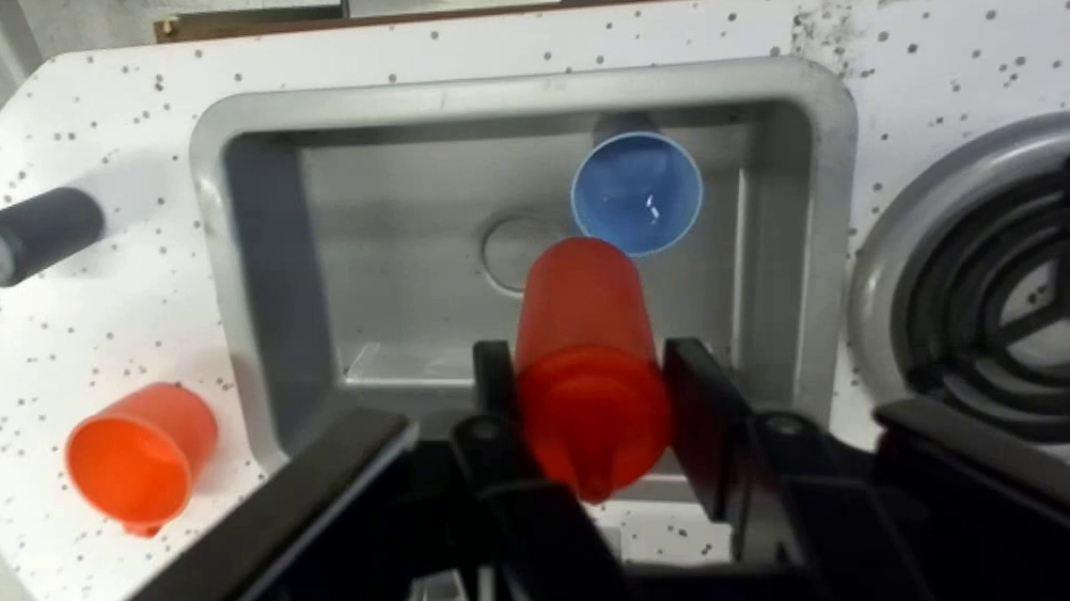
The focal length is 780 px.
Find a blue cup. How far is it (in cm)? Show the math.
Position in the image: (635, 191)
Endpoints: (580, 164), (698, 219)
Apparent span = sqrt((698 - 580)^2 + (219 - 164)^2) = 130 px
True span: about 5.0 cm
Distance from the camera = focal length * true span / apparent span = 780 * 5.0 / 130 = 30.0 cm
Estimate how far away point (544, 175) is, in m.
0.365
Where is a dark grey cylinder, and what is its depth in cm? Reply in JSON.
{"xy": [33, 235], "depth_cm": 29.9}
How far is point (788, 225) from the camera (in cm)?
29.9
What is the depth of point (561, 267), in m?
0.198
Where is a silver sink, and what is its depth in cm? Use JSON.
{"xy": [422, 99], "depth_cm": 29.2}
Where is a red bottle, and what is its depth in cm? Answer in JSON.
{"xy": [583, 293], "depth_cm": 17.9}
